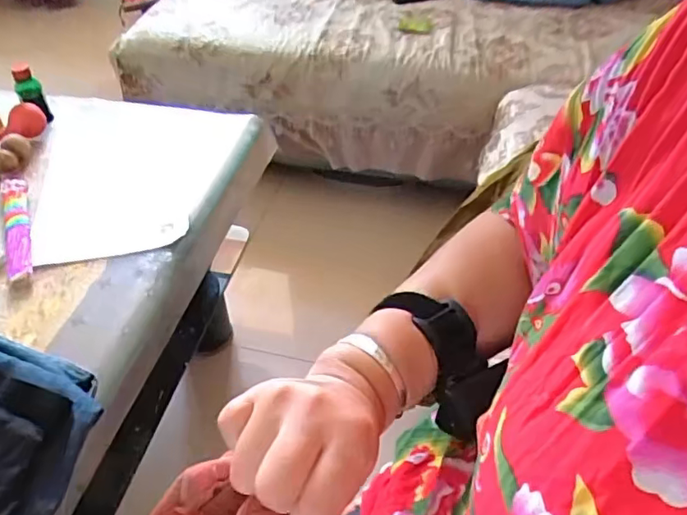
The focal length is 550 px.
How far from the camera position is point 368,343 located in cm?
36.8

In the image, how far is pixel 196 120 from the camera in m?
0.996

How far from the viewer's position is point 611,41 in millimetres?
1405

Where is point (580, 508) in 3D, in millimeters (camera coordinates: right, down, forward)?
(84, 89, 200)

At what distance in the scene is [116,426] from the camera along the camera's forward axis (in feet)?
1.768

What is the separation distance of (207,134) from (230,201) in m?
0.284

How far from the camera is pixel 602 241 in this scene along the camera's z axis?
0.259m

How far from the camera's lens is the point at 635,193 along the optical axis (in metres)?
0.246

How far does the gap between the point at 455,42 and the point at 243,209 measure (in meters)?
0.677

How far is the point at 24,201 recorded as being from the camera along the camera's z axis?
0.743 meters

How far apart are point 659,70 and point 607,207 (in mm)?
61

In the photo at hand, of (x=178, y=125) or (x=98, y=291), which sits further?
(x=178, y=125)

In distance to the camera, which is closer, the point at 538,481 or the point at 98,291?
the point at 538,481

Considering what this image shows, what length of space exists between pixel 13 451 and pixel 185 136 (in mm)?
734

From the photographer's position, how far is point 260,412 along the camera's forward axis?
291mm

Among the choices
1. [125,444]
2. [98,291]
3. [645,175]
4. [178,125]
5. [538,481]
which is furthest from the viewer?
[178,125]

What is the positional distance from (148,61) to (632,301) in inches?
56.06

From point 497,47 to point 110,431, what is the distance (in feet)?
3.958

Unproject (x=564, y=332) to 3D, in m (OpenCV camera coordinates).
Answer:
(0.098, 0.034, 0.252)

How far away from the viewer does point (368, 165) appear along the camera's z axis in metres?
1.481

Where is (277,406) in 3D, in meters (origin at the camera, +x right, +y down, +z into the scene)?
(-0.036, 0.081, 0.293)

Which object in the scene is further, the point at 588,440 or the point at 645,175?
the point at 645,175

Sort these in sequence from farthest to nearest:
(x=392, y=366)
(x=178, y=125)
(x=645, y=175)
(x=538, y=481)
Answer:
1. (x=178, y=125)
2. (x=392, y=366)
3. (x=645, y=175)
4. (x=538, y=481)
